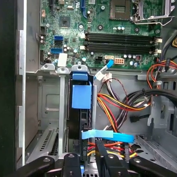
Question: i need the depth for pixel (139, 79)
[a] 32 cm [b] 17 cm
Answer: a

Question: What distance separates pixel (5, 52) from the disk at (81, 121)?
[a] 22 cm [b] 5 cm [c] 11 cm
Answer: c

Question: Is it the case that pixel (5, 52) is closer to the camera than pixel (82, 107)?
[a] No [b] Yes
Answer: b

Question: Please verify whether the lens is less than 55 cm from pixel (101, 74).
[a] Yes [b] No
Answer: a

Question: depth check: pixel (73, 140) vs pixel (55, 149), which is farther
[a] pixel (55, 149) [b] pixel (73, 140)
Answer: a

